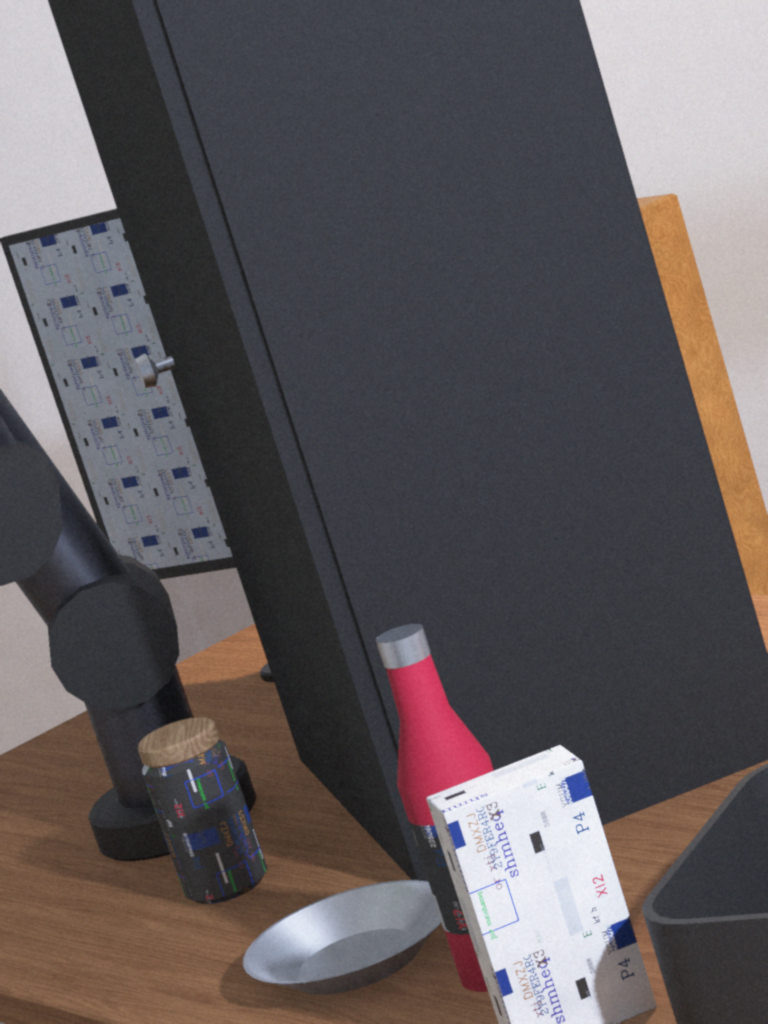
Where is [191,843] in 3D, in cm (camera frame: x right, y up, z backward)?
(-14.0, -24.1, -199.2)

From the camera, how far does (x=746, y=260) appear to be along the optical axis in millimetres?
4435

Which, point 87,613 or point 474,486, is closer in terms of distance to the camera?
point 474,486

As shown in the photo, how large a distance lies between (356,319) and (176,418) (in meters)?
0.76

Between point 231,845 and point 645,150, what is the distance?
2577 millimetres

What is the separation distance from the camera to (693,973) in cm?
152.1

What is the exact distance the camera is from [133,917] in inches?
80.06

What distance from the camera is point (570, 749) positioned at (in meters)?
1.91

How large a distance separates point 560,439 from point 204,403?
12.94 inches

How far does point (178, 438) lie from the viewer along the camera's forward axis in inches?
101.25

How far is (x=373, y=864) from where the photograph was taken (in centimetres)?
198.7

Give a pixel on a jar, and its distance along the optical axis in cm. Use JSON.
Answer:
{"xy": [201, 811], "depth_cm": 198.5}

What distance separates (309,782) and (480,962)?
606 mm

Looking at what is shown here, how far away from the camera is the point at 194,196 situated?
179.2 centimetres

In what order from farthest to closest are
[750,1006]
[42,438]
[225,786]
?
1. [42,438]
2. [225,786]
3. [750,1006]

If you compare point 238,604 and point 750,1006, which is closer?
point 750,1006

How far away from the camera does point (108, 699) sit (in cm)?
212.0

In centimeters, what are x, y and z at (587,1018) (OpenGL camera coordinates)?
(11.9, -29.6, -160.3)
